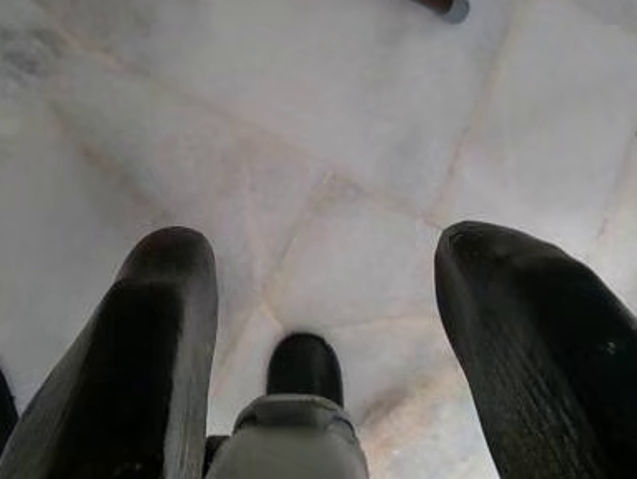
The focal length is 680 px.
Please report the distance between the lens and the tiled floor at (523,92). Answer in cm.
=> 68 centimetres
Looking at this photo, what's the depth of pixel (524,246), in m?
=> 0.10 metres
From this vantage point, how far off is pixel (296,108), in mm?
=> 677 millimetres
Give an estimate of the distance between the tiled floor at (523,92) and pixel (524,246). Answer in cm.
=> 63 centimetres
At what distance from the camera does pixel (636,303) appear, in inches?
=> 26 inches
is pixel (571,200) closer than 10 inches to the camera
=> no
